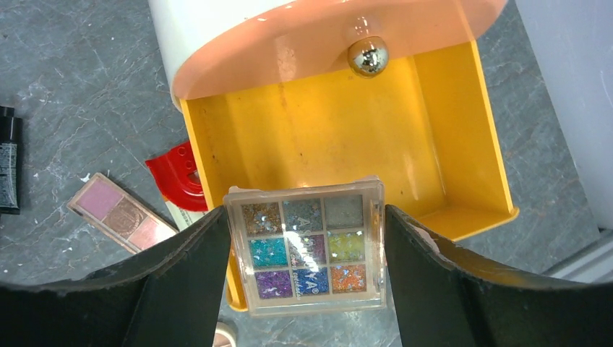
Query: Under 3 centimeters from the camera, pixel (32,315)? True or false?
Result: False.
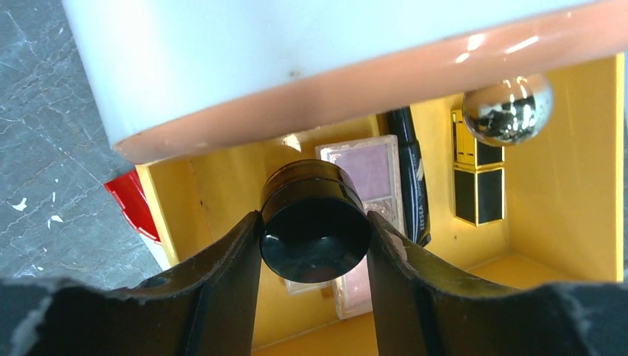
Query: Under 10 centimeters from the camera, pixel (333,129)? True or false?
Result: False.
